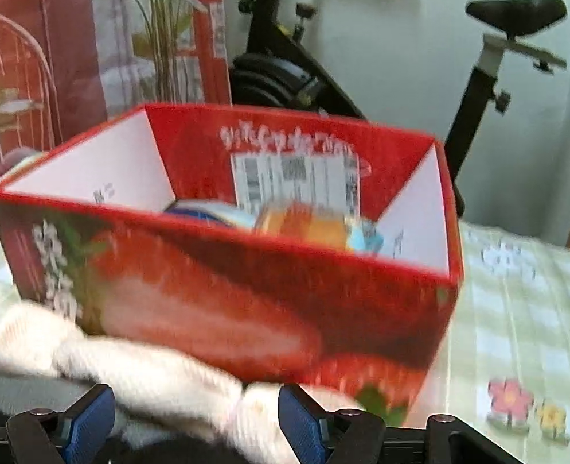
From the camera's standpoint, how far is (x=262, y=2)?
1.054m

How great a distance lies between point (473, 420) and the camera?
262mm

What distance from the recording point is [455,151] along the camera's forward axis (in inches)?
38.56

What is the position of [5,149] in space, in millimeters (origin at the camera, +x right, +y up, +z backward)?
(-471, 160, -620)

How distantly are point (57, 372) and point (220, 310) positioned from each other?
0.122 metres

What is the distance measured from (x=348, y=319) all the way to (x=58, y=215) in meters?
0.181

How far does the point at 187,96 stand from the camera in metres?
0.984

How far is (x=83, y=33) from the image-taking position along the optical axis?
0.689 metres

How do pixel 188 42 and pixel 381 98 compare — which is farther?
pixel 381 98

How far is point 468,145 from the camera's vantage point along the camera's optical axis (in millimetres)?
956

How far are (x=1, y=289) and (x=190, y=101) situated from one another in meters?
0.742

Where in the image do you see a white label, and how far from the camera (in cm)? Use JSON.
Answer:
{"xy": [296, 182], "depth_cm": 43.0}

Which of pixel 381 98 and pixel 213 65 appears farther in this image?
pixel 381 98

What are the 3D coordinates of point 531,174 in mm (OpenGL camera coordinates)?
(765, 198, -1154)

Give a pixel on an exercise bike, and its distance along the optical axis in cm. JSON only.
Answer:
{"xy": [278, 33], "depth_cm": 107.7}

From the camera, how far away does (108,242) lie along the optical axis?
235 millimetres

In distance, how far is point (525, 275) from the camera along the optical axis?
425 millimetres

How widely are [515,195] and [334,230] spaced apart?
1.149m
